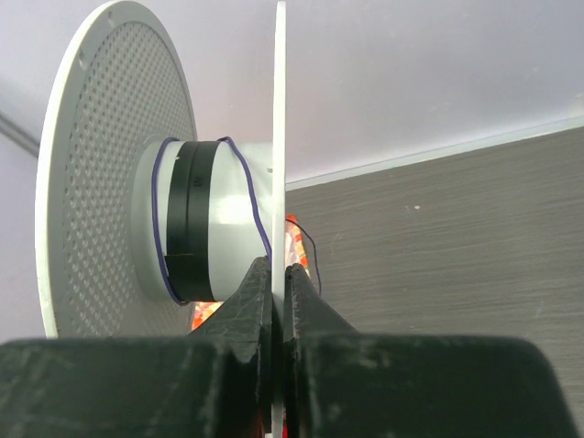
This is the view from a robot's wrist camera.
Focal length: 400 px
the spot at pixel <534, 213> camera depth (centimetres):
63.2
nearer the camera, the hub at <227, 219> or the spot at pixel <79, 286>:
spot at pixel <79, 286>
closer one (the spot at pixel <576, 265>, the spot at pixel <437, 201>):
spot at pixel <576, 265>
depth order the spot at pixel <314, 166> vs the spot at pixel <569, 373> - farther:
spot at pixel <314, 166>
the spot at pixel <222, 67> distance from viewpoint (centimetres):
69.4
